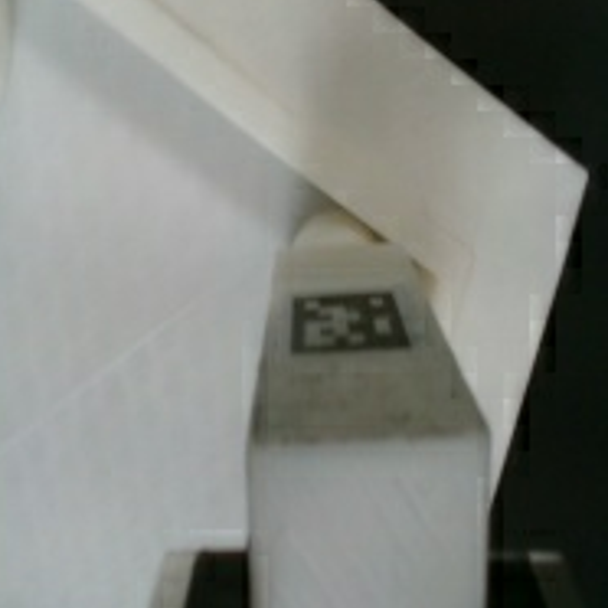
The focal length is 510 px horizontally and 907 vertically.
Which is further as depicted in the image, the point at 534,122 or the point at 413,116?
the point at 534,122

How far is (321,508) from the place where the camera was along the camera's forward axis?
0.208 feet

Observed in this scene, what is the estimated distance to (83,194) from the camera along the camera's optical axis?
0.502ft

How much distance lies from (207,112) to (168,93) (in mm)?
11

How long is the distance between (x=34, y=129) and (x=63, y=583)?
0.078 meters

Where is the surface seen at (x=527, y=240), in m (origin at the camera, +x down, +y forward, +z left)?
(-0.009, 0.124, -0.054)

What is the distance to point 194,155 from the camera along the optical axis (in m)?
0.150

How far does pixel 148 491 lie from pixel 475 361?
4.02 inches

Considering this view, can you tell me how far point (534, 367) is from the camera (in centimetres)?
15.4

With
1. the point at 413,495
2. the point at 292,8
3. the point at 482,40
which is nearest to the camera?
the point at 413,495

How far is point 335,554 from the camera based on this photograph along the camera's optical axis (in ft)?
0.210

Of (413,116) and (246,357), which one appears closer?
(413,116)

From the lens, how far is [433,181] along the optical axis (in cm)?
12.3

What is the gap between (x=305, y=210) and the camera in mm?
150

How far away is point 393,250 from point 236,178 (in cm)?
5.0

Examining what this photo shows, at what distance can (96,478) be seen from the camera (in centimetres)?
16.5

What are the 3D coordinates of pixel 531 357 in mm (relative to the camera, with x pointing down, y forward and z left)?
(8, 128, -57)
